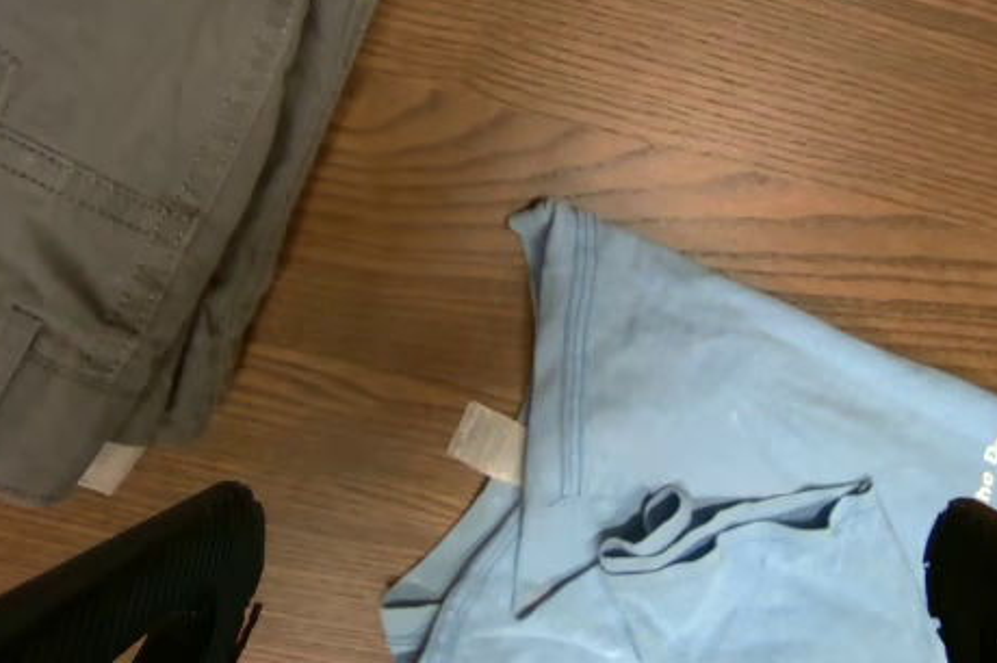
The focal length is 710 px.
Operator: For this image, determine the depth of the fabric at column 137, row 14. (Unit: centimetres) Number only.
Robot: 19.9
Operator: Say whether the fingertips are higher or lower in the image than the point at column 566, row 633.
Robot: higher
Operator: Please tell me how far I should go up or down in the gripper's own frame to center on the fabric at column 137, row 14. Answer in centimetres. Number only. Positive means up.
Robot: +5.2
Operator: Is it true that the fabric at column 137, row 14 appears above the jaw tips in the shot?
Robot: yes
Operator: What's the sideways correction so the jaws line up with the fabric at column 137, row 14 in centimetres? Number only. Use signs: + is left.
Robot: +13.2
